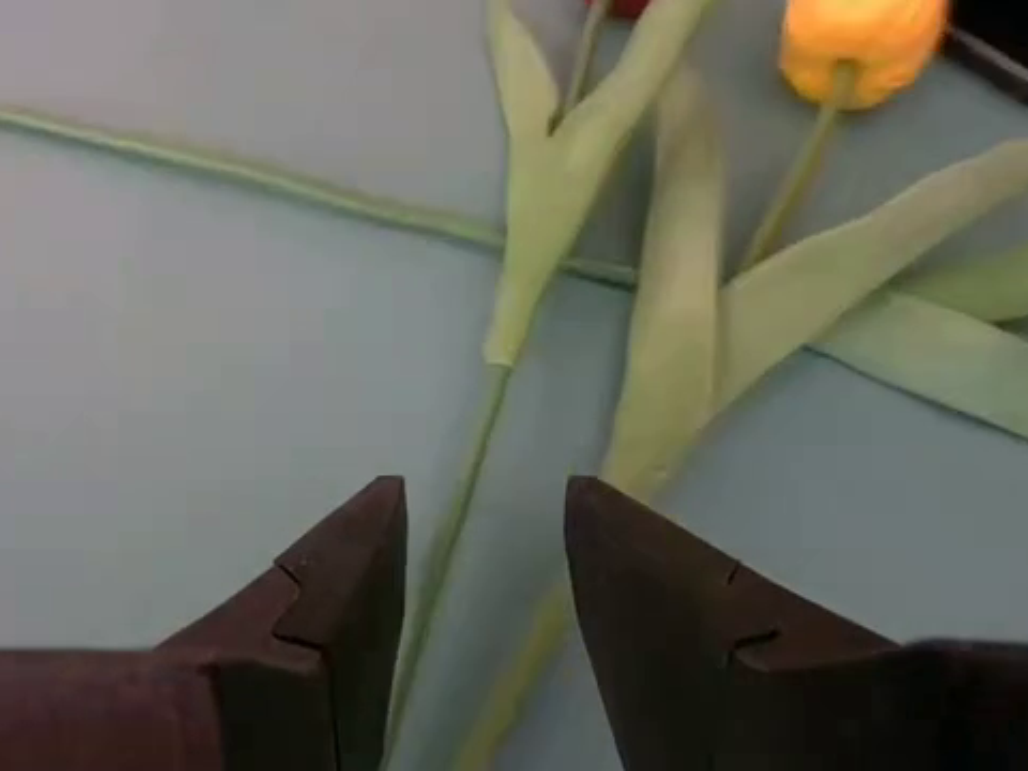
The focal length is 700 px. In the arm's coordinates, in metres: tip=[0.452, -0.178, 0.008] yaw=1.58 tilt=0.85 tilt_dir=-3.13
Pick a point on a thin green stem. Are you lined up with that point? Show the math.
Thin green stem: at (465, 482)
Where the gripper would land if it went straight down: (489, 537)
Error right in the picture ≈ -0.003 m
Error up in the picture ≈ 0.010 m
Picture right, in the arm's axes = (cos(yaw), sin(yaw)) = (cos(1.58), sin(1.58)) = (-0.009, 1.000)
Picture up, in the arm's axes = (-sin(yaw), cos(yaw)) = (-1.000, -0.009)
Move = error right · picture right + error up · picture up = -0.003 · (-0.009, 1.000) + 0.010 · (-1.000, -0.009) = (-0.010, -0.003) m
Goal = tip + move = (0.452, -0.178) + (-0.010, -0.003) = (0.442, -0.181) m
Length of the move = √((-0.010)² + (-0.003)²) = 0.010 m
Lined up (within 0.02 m)? 0.010 < 0.02, so yes
